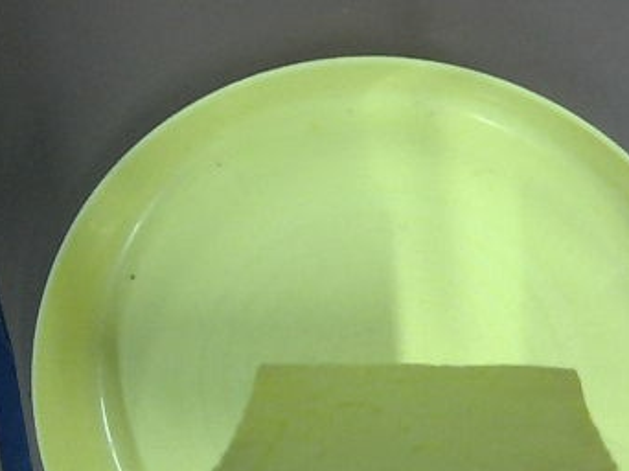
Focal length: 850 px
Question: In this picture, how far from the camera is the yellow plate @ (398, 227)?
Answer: The yellow plate @ (398, 227) is at a depth of 239 millimeters.

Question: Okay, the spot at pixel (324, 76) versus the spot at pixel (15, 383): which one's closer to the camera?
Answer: Of the spot at pixel (324, 76) and the spot at pixel (15, 383), nearest the camera position is the spot at pixel (324, 76).

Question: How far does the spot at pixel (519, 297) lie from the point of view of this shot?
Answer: Looking through the camera, the spot at pixel (519, 297) is about 237 millimeters away.

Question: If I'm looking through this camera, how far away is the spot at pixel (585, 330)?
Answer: The spot at pixel (585, 330) has a depth from the camera of 235 millimeters.

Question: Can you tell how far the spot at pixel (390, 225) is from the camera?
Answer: The camera sees the spot at pixel (390, 225) at a depth of 239 millimeters.

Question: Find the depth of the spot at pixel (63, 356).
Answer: The distance between the lens and the spot at pixel (63, 356) is 258 millimeters.

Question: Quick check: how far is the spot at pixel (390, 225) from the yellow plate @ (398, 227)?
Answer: The distance from the spot at pixel (390, 225) to the yellow plate @ (398, 227) is 2 millimeters.

